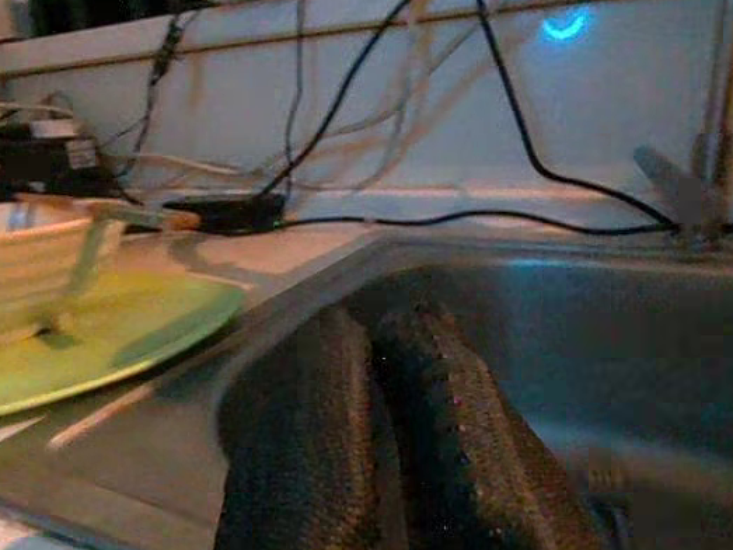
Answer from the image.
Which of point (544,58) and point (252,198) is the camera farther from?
Point (252,198)
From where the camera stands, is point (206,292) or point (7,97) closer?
Point (206,292)
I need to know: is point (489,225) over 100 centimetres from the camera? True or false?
False
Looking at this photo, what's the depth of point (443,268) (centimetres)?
46.5 centimetres
